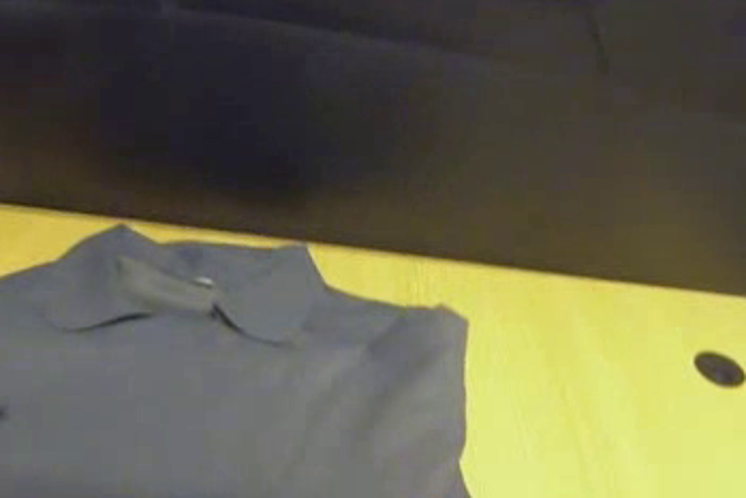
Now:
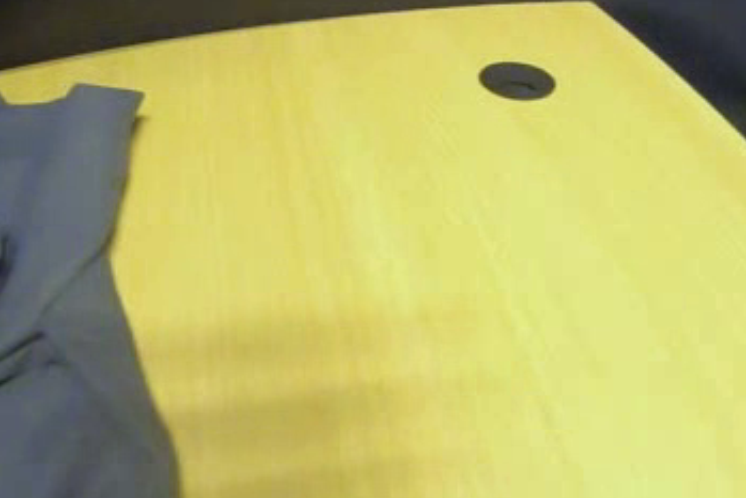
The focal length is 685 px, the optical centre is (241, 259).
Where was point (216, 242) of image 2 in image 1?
[526, 464]
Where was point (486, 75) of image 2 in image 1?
[698, 360]
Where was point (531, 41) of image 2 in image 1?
[729, 336]
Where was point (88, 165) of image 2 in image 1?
[449, 382]
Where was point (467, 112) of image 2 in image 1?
[683, 389]
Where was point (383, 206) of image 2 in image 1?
[637, 458]
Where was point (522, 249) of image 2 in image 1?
out of view
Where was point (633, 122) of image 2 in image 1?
out of view
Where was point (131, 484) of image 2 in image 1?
out of view
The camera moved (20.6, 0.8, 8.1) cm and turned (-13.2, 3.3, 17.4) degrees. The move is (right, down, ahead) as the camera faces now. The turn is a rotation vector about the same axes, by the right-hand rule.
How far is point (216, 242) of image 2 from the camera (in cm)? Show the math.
Same point in image 1: (526, 464)
Lens distortion: too large to triangulate
Estimated depth ≈ 36.9 cm
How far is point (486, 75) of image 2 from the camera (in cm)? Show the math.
Same point in image 1: (698, 360)
Lens distortion: too large to triangulate
Estimated depth ≈ 46.9 cm
